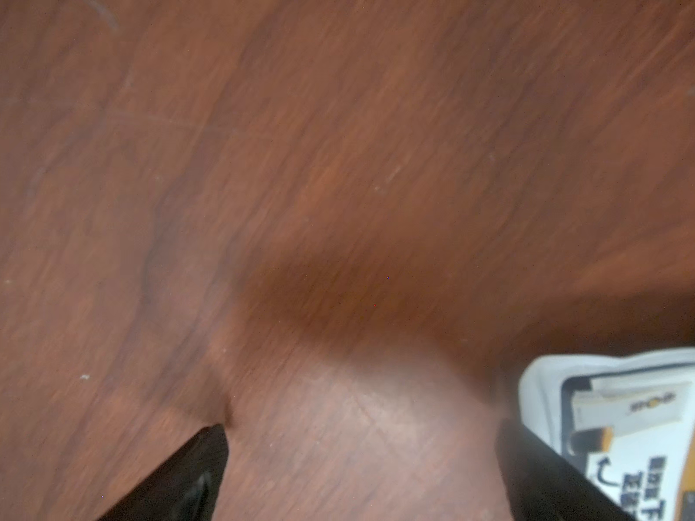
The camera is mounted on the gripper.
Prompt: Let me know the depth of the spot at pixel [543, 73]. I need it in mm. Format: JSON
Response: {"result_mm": 75}

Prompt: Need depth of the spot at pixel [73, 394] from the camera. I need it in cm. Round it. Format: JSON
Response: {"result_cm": 10}

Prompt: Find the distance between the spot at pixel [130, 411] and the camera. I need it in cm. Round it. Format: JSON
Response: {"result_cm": 10}

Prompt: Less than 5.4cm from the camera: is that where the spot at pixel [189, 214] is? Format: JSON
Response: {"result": false}

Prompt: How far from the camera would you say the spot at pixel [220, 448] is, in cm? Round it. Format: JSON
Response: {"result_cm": 8}

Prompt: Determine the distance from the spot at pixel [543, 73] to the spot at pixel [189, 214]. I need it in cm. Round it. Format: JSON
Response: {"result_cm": 10}

